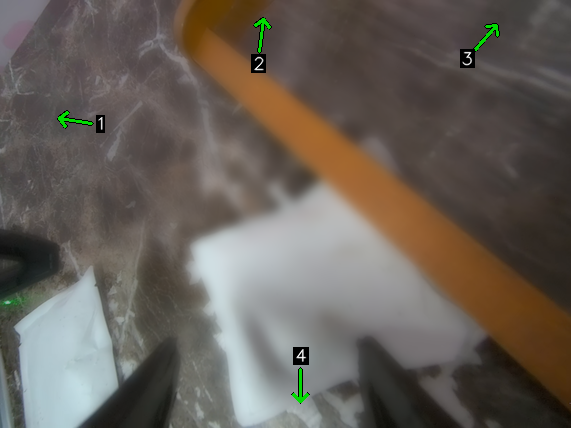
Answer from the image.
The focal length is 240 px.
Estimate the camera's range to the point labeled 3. About 12.4 centimeters.
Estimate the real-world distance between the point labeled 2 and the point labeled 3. About 13.3 centimeters.
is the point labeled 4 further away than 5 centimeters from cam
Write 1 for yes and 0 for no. 1
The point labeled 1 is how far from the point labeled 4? About 32.5 centimeters.
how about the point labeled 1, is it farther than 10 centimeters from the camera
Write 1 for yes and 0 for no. 1
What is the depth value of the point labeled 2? About 16.8 centimeters.
